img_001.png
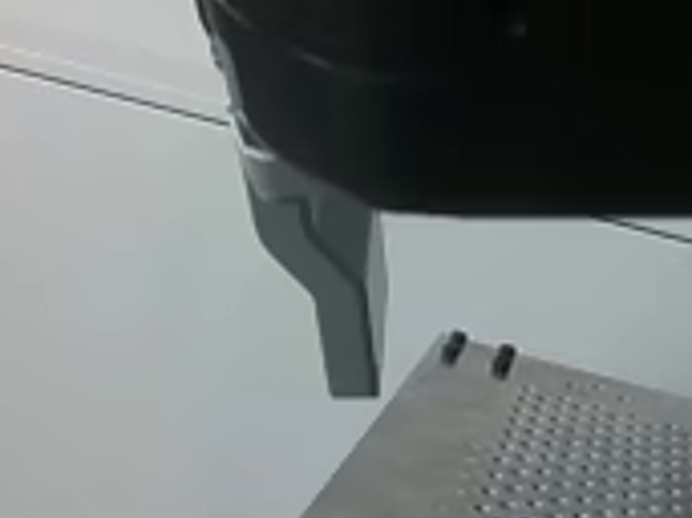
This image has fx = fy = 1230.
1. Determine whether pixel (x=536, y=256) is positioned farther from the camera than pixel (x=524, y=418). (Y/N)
Y
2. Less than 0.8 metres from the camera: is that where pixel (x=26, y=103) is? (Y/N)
N
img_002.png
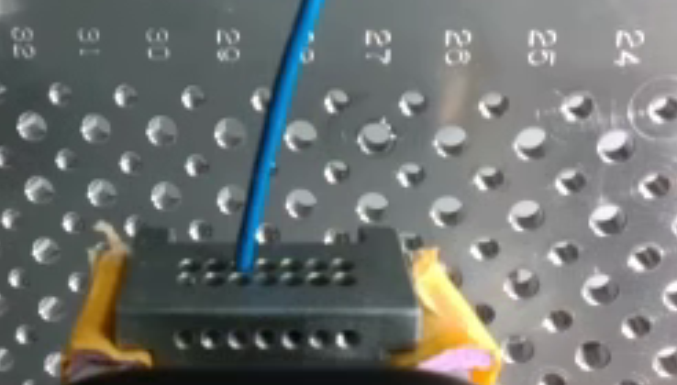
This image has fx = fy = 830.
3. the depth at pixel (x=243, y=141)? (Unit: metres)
0.23 metres
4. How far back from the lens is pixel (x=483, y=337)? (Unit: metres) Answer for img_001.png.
1.19 metres
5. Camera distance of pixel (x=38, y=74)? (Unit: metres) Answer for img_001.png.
1.26 metres
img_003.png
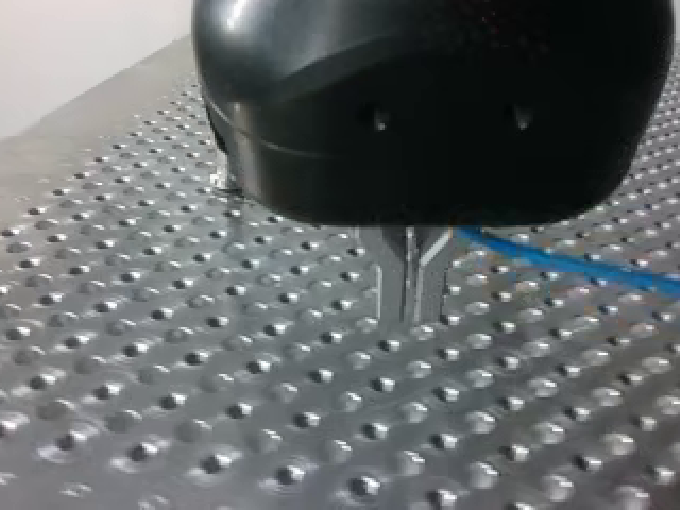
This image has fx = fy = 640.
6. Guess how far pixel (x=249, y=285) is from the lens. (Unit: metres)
0.25 metres
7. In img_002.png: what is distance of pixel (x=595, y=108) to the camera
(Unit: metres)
0.22 metres
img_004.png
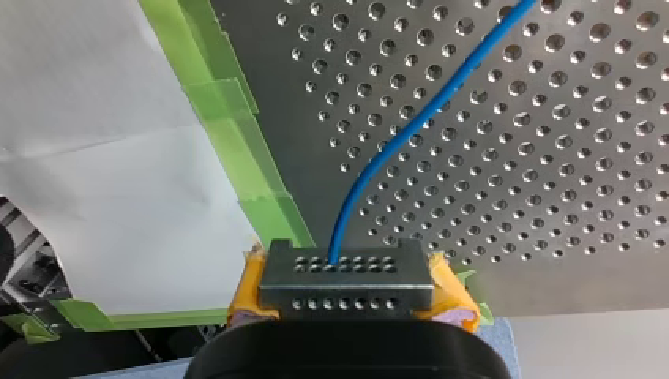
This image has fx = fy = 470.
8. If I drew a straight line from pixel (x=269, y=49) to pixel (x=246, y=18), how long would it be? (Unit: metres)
0.02 metres
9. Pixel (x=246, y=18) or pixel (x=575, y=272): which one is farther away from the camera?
Pixel (x=575, y=272)
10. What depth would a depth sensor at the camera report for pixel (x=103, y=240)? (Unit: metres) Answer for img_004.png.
0.44 metres
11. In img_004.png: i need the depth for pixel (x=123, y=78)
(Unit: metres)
0.31 metres
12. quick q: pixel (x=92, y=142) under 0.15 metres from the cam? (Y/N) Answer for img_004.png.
N
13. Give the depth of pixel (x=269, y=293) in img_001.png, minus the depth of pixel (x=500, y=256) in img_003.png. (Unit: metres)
0.96 metres
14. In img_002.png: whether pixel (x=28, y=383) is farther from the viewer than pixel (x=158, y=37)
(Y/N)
Y
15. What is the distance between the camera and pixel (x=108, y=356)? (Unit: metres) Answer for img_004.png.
0.77 metres
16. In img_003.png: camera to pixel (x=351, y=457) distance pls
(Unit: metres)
0.17 metres
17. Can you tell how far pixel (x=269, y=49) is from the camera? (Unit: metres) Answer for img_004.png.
0.27 metres
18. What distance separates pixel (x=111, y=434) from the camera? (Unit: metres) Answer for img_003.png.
0.18 metres
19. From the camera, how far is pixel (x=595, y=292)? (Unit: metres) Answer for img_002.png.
0.23 metres
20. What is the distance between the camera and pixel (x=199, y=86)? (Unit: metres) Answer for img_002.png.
0.22 metres
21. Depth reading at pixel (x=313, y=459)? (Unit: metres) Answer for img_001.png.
1.26 metres
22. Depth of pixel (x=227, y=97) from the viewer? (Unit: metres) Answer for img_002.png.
0.22 metres
